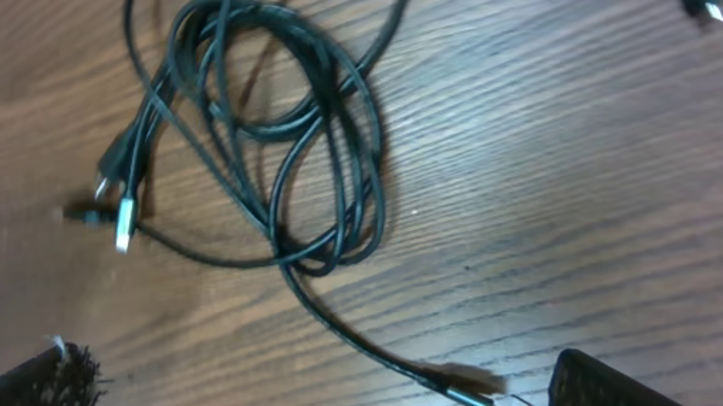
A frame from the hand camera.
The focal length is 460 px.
quick q: point 44,339 under 8 inches from the cam? (Y/N)
Answer: N
How far into the scene is point 66,344, counting from the camera? Answer in inches. Round it. Number only.
Answer: 12
What depth would a depth sensor at the camera report for point 372,202? Answer in inches. Round it. Number only.
Answer: 9
depth of point 594,48
Answer in inches. Round it. Number only.
Answer: 8
the depth at point 304,207? Answer in inches. Round it. Number only.
Answer: 10
